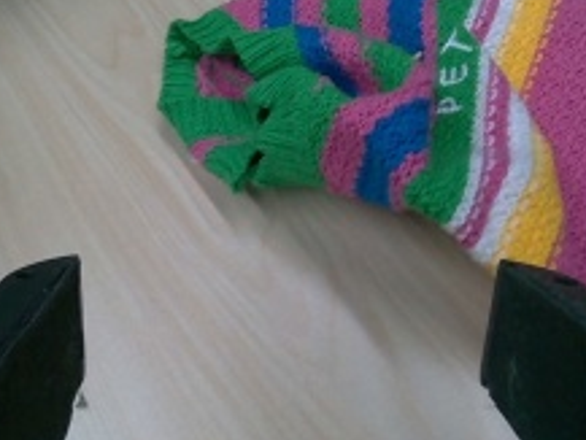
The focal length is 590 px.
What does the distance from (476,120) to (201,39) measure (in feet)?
0.44

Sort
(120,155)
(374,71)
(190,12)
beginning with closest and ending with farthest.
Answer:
1. (374,71)
2. (120,155)
3. (190,12)

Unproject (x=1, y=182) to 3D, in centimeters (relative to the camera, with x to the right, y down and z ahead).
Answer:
(-13.8, -1.8, 26.4)

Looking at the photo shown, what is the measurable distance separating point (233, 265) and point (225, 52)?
4.00 inches

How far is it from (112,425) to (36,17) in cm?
23.2

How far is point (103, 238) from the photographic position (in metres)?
0.24

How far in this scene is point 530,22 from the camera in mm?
245

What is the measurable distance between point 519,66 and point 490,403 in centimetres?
12.9

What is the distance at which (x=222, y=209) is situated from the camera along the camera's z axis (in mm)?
239

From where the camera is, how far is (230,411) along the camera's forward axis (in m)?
0.20

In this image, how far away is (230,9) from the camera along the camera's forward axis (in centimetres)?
27.6

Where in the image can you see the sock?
[492, 98]

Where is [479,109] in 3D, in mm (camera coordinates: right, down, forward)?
(56, -33, 187)

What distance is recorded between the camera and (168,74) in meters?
0.27

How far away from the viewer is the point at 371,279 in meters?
0.22

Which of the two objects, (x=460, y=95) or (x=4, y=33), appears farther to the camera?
(x=4, y=33)

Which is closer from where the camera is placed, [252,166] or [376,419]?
[376,419]

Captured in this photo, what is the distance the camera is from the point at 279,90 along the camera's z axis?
20.9cm
